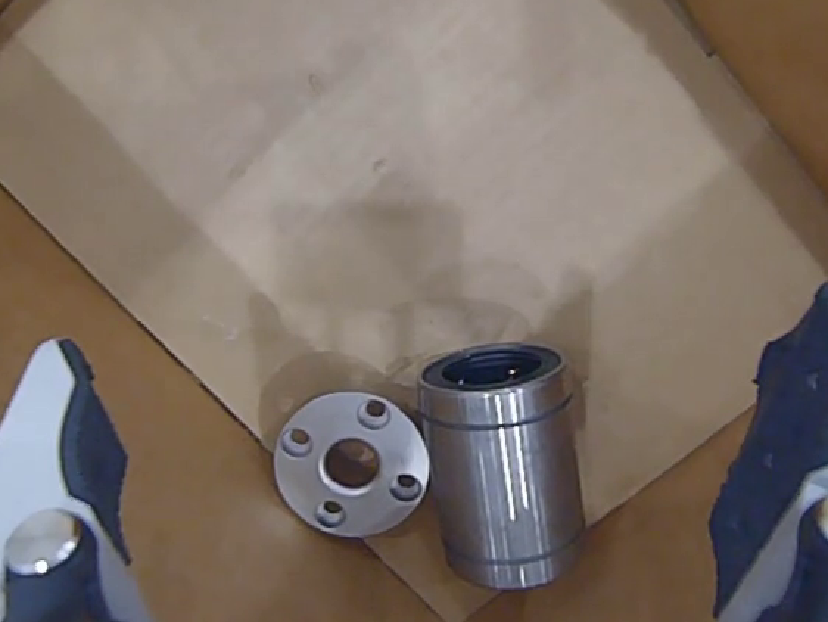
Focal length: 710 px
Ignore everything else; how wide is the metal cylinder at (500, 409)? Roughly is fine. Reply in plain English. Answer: Just about 0.05 m.
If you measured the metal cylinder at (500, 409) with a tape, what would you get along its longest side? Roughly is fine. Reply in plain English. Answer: That's around 0.08 m.
